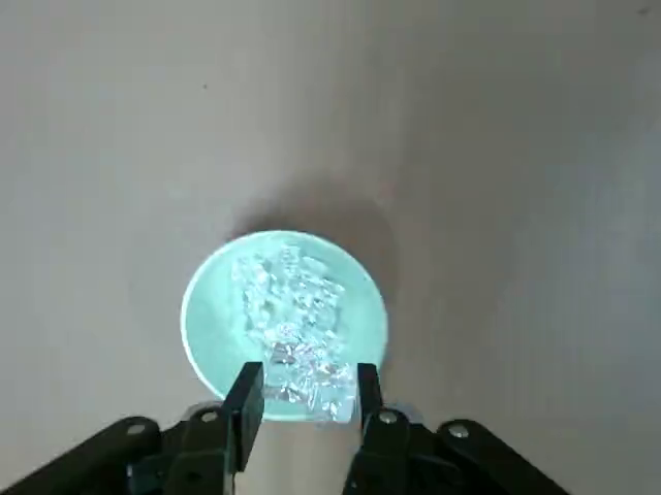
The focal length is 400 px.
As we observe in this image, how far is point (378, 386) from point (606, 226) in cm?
26.1

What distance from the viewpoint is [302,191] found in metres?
0.293

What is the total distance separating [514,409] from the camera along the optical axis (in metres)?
0.332

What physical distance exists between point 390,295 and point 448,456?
0.214 metres

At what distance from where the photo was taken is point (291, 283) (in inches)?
11.54

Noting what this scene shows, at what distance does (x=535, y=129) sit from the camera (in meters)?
0.281

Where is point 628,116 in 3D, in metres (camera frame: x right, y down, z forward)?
(0.208, -0.096, 0.278)

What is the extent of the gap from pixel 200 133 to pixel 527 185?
0.238 m

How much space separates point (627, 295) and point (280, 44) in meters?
0.318

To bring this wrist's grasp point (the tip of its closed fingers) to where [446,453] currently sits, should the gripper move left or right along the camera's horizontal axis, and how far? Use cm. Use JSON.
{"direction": "right", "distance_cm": 3.6}

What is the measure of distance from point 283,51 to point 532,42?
0.168 m

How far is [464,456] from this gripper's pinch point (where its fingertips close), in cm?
7.5

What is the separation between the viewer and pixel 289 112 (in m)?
0.280

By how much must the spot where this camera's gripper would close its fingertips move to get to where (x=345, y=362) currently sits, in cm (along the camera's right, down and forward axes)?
(1.8, 3.0, 13.9)

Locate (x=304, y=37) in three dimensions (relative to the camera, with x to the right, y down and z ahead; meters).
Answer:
(-0.019, -0.146, 0.269)

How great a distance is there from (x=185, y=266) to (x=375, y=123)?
0.177 m

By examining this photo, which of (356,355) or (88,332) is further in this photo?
(88,332)

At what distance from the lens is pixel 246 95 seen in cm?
27.8

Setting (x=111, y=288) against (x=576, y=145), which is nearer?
(x=576, y=145)

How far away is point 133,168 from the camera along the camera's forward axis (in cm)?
29.0

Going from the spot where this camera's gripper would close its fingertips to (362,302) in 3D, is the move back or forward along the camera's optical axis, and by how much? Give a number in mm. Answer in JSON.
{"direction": "forward", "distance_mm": 128}

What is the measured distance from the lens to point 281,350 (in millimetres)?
304

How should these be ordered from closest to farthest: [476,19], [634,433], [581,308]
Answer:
[476,19], [581,308], [634,433]

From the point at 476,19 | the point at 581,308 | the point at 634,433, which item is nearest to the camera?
the point at 476,19

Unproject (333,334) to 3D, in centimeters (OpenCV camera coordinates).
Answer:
(0.1, 6.1, 30.0)

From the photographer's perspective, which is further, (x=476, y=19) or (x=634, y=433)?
(x=634, y=433)

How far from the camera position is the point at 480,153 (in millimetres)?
285
